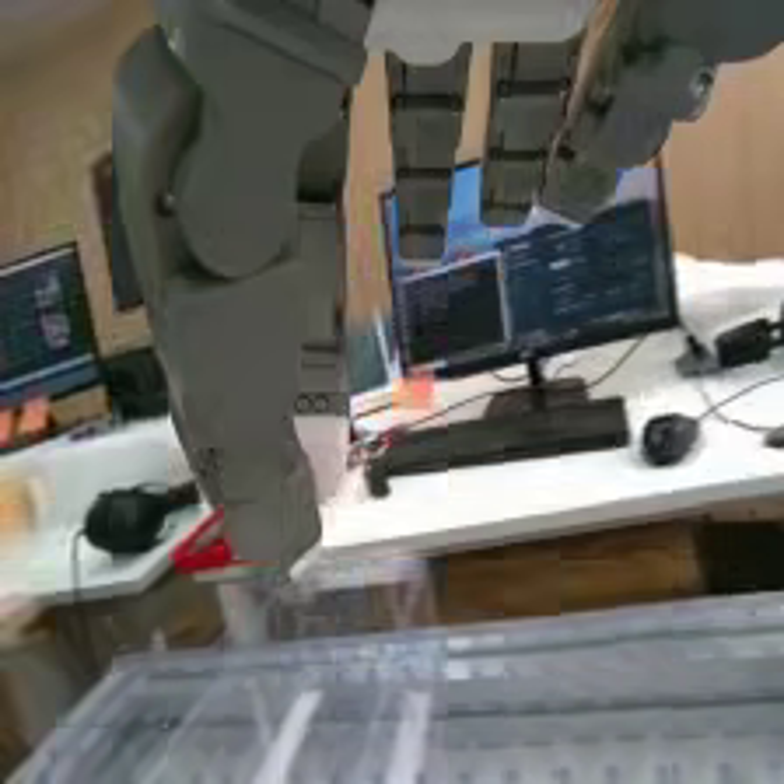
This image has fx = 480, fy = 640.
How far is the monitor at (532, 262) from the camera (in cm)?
92.6
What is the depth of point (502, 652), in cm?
32.5
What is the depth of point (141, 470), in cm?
107.8
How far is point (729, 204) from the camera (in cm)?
210.0
